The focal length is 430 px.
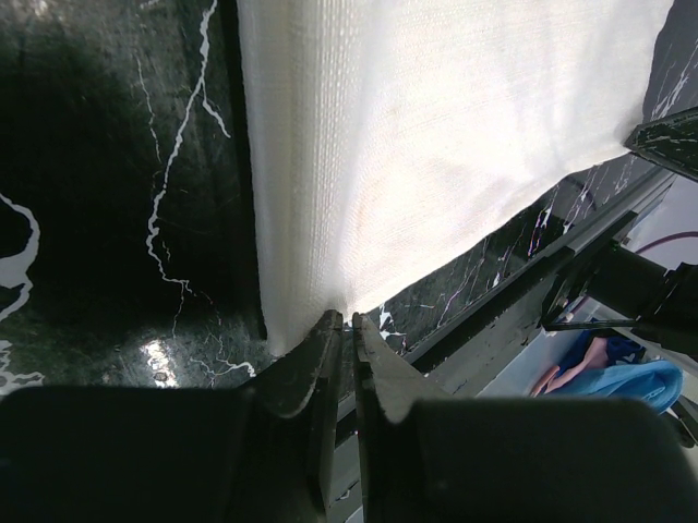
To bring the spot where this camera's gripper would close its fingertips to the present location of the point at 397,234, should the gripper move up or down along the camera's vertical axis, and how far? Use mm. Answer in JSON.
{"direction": "up", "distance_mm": 31}

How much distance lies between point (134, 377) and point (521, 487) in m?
0.107

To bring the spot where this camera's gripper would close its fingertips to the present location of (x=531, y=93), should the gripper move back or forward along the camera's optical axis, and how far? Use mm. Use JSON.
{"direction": "forward", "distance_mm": 28}

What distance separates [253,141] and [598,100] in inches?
8.19

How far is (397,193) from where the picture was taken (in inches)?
5.86

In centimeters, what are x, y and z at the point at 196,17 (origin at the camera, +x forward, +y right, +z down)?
(7.7, -2.8, -4.5)

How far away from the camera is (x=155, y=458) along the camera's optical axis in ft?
0.105

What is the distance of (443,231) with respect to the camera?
18.4cm

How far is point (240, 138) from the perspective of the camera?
96 millimetres

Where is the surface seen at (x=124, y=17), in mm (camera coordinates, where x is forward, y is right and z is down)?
(70, -37, -41)

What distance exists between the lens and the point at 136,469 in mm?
31

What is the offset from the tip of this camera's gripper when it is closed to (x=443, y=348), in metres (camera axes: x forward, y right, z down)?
(0.139, 0.065, 0.037)

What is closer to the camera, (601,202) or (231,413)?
(231,413)

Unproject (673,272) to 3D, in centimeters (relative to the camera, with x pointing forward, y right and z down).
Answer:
(42.4, 32.6, 0.7)

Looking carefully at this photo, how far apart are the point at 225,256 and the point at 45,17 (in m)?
0.061

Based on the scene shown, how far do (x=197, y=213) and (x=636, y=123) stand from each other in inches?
11.14

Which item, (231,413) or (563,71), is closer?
(231,413)

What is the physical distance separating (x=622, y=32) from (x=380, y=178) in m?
0.165

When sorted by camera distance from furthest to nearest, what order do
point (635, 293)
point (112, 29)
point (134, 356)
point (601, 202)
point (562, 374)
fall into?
1. point (562, 374)
2. point (635, 293)
3. point (601, 202)
4. point (134, 356)
5. point (112, 29)

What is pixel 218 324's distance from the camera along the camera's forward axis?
12.2cm

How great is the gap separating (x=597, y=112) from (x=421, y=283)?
0.139m

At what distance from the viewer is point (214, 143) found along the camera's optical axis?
0.092 metres

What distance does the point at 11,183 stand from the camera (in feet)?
0.231

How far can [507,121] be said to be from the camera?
17.6 cm

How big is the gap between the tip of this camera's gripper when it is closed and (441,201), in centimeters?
6.3

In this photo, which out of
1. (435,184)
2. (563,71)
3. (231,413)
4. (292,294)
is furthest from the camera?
(563,71)
